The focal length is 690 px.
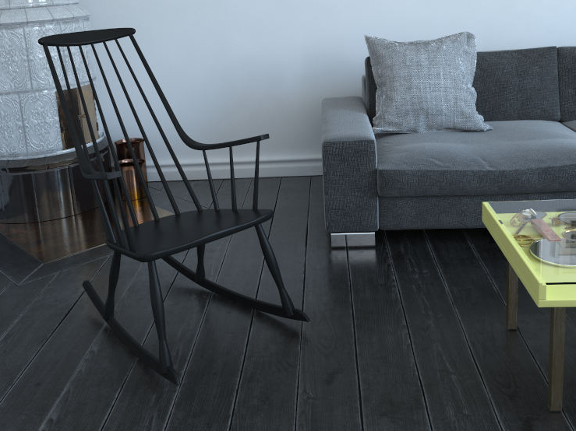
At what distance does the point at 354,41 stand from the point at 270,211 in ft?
6.04

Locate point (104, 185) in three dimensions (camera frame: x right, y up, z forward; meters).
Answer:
(-0.56, 0.09, 2.08)

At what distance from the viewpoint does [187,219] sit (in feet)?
7.91

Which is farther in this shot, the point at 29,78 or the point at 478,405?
the point at 29,78

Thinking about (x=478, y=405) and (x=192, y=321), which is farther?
(x=192, y=321)

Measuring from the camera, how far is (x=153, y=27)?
3.82m

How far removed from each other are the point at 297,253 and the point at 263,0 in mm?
1577

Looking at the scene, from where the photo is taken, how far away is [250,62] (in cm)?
387

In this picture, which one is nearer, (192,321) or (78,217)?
(192,321)

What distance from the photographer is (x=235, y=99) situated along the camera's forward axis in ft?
12.9

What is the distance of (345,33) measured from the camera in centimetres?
379

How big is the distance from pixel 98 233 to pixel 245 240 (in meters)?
0.75

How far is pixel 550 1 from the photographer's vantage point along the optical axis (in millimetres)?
3679

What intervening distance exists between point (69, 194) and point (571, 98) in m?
2.59

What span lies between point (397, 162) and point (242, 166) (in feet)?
4.62

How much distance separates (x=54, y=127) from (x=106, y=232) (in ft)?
4.52

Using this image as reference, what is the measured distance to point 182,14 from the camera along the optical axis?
3790mm

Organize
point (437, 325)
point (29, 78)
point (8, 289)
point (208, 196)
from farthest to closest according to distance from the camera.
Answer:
point (208, 196)
point (29, 78)
point (8, 289)
point (437, 325)

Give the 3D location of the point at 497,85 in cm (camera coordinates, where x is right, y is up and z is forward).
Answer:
(104, 65, 342)

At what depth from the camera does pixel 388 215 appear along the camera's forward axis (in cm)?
292

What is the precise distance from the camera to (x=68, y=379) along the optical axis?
2.13 metres

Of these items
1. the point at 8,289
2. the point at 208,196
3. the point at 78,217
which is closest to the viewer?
the point at 8,289

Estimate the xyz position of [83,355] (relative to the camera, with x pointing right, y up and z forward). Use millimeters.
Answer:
(-666, -452, 2259)
